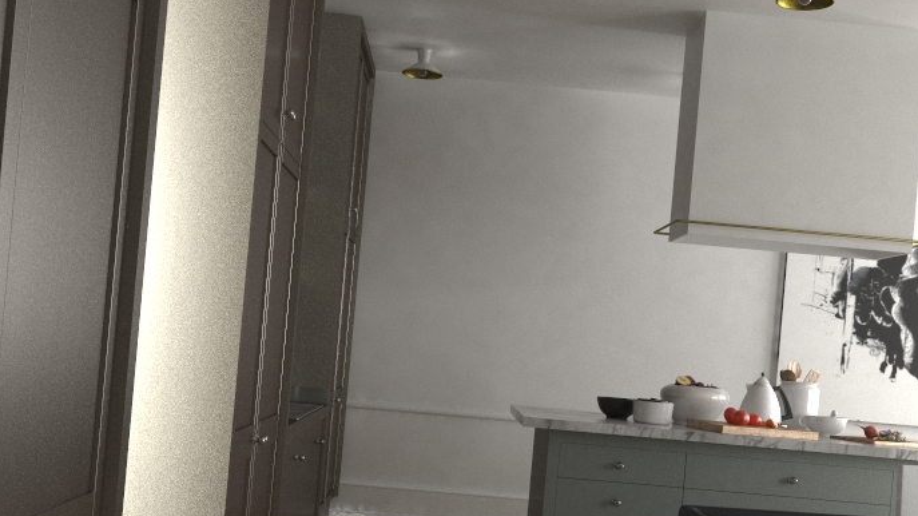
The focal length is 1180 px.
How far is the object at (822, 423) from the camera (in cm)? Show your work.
Endpoints: (799, 426), (848, 419)
True span ≈ 20.2 cm
Apparent span = √((848 − 799)² + (426 − 419)²) = 49 px
Distance = focal length × true span ÷ apparent span = 1180 × 20.2 ÷ 49 = 486.4 cm
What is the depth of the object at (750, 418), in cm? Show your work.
Endpoints: (723, 414), (777, 424)
True span ≈ 20.8 cm
Apparent span = √((777 − 723)² + (424 − 414)²) = 55 px
Distance = focal length × true span ÷ apparent span = 1180 × 20.8 ÷ 55 = 446.3 cm
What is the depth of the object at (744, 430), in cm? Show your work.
Endpoints: (685, 425), (818, 434)
True span ≈ 50.7 cm
Apparent span = √((818 − 685)² + (434 − 425)²) = 133 px
Distance = focal length × true span ÷ apparent span = 1180 × 50.7 ÷ 133 = 449.8 cm
